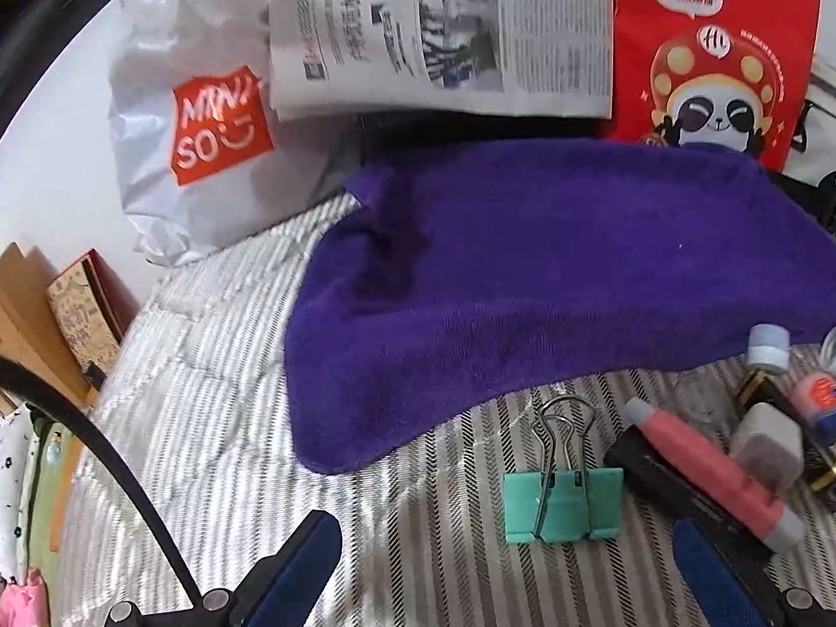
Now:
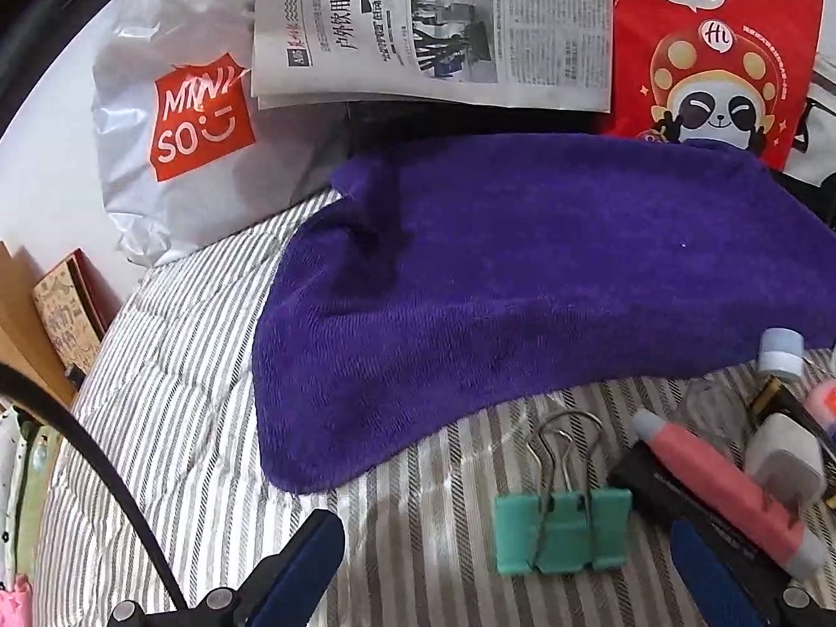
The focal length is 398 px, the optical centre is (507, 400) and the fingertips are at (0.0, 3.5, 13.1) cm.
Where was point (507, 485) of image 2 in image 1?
[513, 464]
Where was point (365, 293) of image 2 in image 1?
[384, 295]
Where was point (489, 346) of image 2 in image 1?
[498, 342]
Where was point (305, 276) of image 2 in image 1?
[328, 279]
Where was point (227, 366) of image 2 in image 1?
[254, 361]
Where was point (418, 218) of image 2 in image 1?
[431, 225]
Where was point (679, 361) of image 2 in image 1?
[676, 358]
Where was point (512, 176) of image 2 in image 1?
[516, 181]
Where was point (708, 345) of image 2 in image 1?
[706, 345]
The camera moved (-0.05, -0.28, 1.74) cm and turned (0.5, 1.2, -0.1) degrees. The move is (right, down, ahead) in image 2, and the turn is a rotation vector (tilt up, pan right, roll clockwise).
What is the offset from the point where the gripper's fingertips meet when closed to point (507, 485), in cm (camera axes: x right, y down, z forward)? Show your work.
Match in image 1: (513, 464)
Lens distortion: too large to triangulate
Depth by eye: about 13.6 cm
Right of the camera = (x - centre x) * depth / focal length = (507 - 507) * 13.6 / 398 = 0.0 cm
Down from the camera = (y - centre y) * depth / focal length = (485 - 400) * 13.6 / 398 = 2.9 cm
From the fingertips = (right, down, depth) - fingertips = (0.0, 2.9, 13.6) - (0.0, 3.5, 13.1) = (0.0, -0.6, 0.5) cm
Between the fingers? maybe
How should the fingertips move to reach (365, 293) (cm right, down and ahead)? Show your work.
Match in image 1: (384, 295)
Lens distortion: too large to triangulate
Depth by eye: about 16.0 cm
Right of the camera: about -6.2 cm
Down from the camera: about -4.6 cm
From the fingertips = (right, down, depth) - fingertips = (-6.2, -4.6, 16.0) - (0.0, 3.5, 13.1) = (-6.2, -8.1, 2.9) cm
Between the fingers? no
